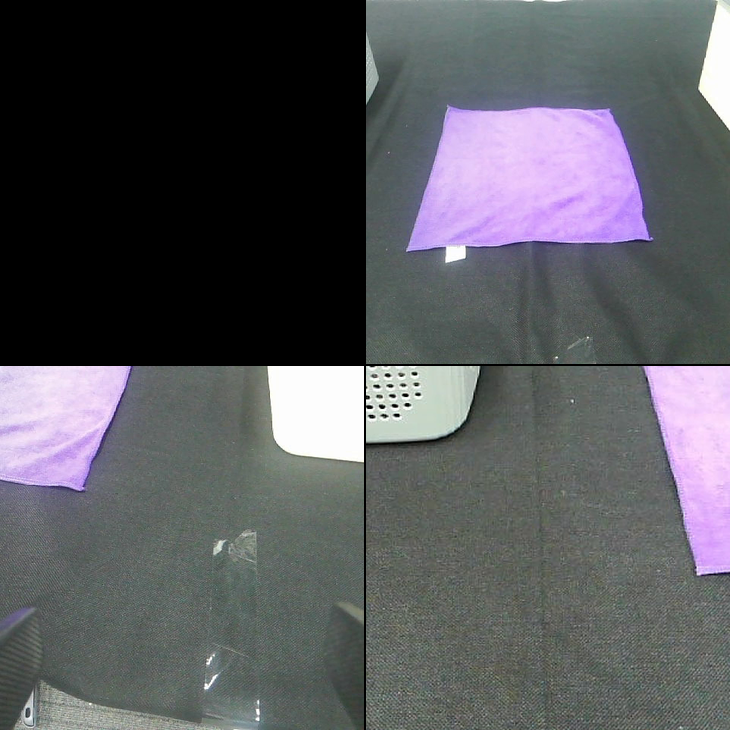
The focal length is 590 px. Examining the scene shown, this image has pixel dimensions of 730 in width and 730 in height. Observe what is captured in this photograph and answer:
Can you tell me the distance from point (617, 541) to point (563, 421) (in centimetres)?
13.5

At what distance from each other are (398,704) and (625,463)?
10.03 inches

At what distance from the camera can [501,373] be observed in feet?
1.780

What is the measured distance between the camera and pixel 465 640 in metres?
0.371

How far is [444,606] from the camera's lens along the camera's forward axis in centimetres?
38.6

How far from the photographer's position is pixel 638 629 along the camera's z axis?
1.248 ft

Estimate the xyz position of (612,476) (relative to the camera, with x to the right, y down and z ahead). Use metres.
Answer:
(0.051, -0.057, 0.466)

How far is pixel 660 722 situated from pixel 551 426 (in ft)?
0.868

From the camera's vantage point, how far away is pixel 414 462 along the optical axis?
468 millimetres

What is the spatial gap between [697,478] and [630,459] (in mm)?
54

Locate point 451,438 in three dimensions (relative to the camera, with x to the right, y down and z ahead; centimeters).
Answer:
(-8.1, -9.1, 48.7)

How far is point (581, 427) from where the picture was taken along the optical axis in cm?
50.0

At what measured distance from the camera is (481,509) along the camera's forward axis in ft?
1.441

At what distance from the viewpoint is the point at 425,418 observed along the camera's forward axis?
0.462 metres

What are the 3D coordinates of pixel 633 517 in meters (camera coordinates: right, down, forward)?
(0.064, -0.022, 0.439)

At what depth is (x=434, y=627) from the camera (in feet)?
1.232

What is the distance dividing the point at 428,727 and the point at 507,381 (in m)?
0.325

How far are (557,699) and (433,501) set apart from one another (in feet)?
0.594
